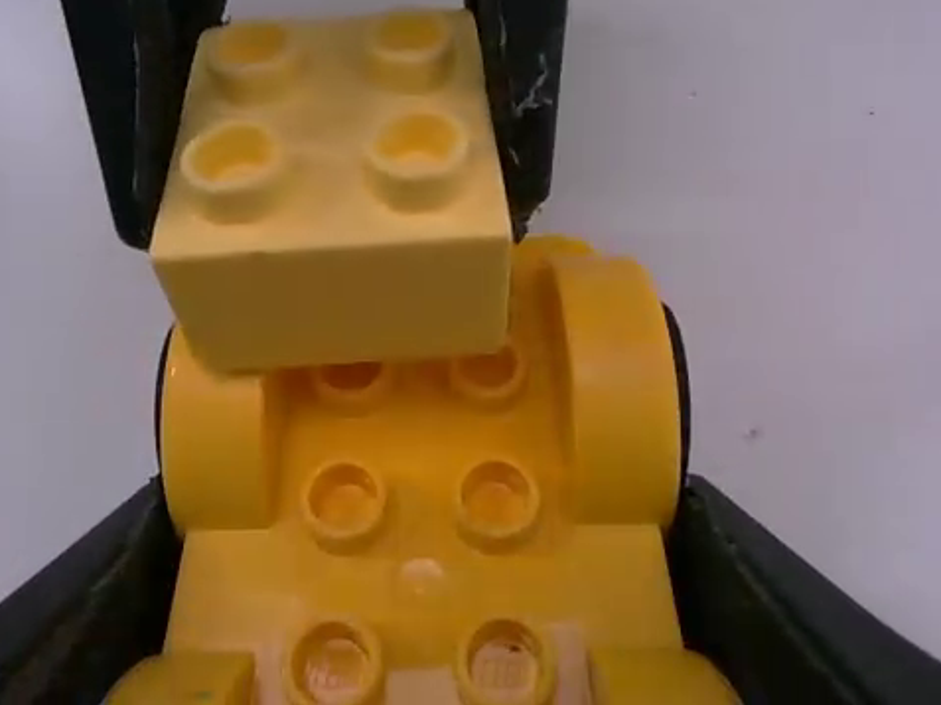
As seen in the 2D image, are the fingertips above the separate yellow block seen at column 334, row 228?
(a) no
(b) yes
(a)
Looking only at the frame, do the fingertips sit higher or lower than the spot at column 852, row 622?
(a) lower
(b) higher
(b)
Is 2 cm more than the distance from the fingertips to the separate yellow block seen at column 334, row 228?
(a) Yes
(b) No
(b)
